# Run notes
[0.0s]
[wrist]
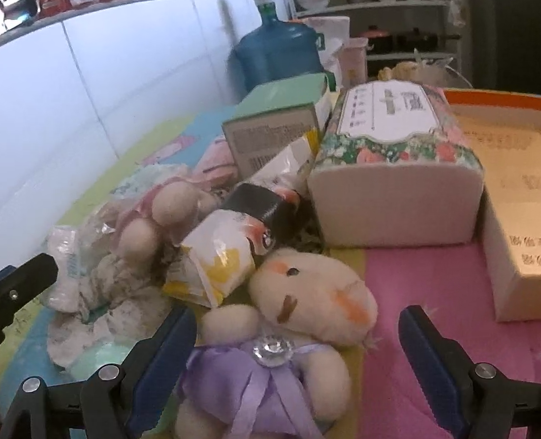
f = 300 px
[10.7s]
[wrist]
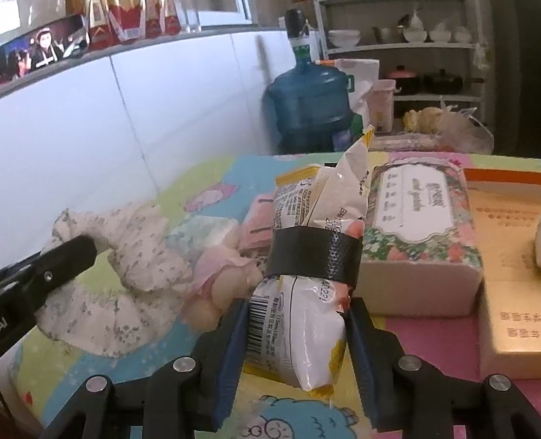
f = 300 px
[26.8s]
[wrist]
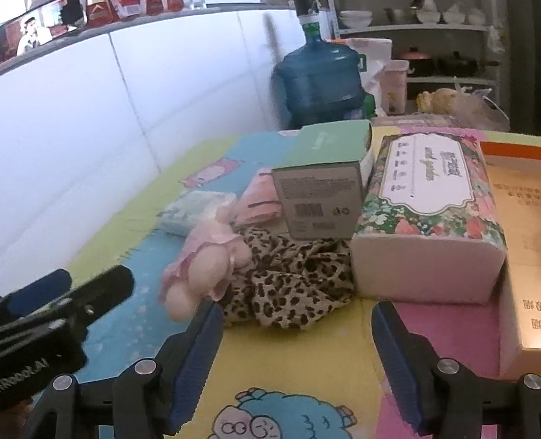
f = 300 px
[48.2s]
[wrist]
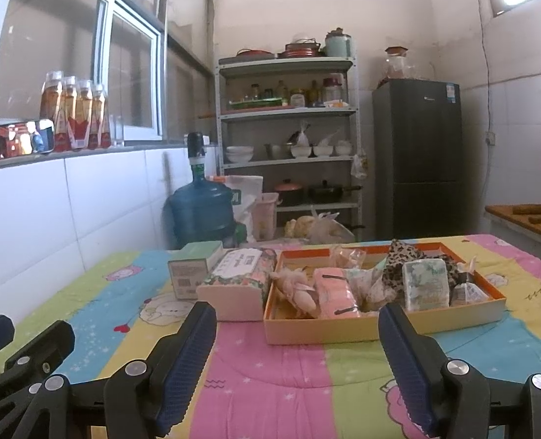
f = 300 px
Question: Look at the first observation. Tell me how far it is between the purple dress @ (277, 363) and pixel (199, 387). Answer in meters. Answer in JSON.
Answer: {"answer_m": 0.029}

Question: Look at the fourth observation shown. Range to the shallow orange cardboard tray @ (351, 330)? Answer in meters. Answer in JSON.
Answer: {"answer_m": 0.305}

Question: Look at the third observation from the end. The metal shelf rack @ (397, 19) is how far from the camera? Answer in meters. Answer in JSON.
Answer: {"answer_m": 1.570}

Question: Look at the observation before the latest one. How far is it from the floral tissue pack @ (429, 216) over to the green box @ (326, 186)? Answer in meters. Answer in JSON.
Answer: {"answer_m": 0.081}

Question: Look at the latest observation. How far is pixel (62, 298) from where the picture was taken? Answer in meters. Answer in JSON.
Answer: {"answer_m": 0.459}

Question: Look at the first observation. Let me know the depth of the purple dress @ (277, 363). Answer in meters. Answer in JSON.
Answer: {"answer_m": 0.096}

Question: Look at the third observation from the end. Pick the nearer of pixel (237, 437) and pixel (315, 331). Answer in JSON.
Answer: {"answer": "pixel (315, 331)"}

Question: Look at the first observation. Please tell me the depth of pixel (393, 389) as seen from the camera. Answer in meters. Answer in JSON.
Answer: {"answer_m": 0.100}

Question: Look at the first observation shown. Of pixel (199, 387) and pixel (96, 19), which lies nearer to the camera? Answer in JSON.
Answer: {"answer": "pixel (199, 387)"}

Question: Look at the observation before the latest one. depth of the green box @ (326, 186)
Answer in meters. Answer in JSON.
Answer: {"answer_m": 0.205}

